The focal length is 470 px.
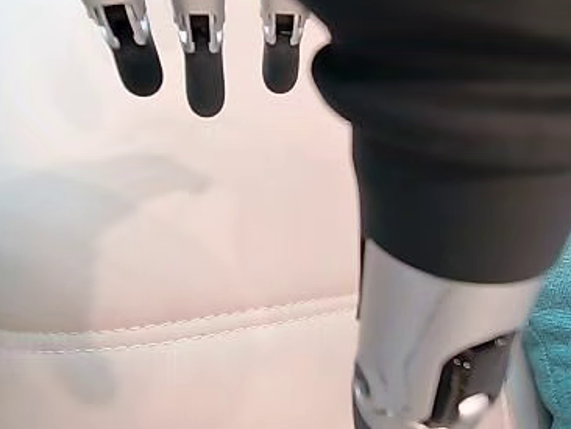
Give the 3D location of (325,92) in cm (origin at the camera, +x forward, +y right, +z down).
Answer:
(6.8, 0.6, -1.8)

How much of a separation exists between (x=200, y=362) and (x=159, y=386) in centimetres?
2.0

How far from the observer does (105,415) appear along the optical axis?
0.702 feet

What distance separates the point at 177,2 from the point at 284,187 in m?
0.11

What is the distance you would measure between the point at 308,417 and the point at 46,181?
0.538 ft

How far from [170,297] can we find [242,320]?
3.4cm

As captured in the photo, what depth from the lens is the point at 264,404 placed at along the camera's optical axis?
217 mm

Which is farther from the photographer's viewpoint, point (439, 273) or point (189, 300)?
point (189, 300)

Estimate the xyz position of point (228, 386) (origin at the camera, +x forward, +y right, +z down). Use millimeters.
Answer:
(214, -26, 76)

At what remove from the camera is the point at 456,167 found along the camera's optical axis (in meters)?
0.06

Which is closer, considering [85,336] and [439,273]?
[439,273]

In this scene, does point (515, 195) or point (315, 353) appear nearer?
point (515, 195)

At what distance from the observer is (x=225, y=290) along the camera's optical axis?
0.22m

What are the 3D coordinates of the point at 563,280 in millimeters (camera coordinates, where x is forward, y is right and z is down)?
(304, 175, 41)

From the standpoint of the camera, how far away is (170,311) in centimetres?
21.4

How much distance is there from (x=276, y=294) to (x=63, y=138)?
12.5cm

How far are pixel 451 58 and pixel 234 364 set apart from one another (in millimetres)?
186

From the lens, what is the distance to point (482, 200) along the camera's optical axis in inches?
2.49

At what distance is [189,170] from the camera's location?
0.706ft

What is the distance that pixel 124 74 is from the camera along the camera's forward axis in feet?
0.49

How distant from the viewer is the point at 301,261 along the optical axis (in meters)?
0.23
